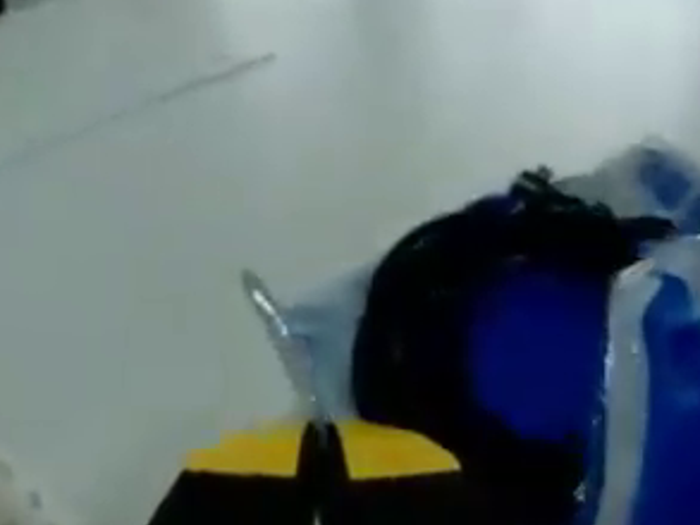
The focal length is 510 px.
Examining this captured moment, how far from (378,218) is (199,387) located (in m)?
0.13

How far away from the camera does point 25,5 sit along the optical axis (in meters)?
1.58

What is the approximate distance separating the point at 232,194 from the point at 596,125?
269mm

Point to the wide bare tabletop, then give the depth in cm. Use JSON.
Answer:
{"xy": [321, 77], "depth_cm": 39.9}

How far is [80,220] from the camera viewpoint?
264 millimetres

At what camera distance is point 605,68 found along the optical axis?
43.4 cm

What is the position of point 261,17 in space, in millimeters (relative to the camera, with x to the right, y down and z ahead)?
(-101, -283, 534)

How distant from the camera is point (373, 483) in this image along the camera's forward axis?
8.5cm

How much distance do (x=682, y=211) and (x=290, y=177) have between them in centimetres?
21.0

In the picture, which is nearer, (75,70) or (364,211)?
(364,211)

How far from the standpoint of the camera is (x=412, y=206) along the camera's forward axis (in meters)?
0.27

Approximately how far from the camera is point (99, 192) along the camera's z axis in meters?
0.28

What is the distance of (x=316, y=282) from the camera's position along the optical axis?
9.09 inches

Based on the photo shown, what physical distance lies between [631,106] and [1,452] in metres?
0.47

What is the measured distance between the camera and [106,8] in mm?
632

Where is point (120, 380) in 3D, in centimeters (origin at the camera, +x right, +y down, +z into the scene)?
(-9.2, 5.0, 18.9)

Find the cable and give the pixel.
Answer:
[452,316]

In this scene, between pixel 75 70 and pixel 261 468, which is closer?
pixel 261 468

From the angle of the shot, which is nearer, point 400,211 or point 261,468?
point 261,468
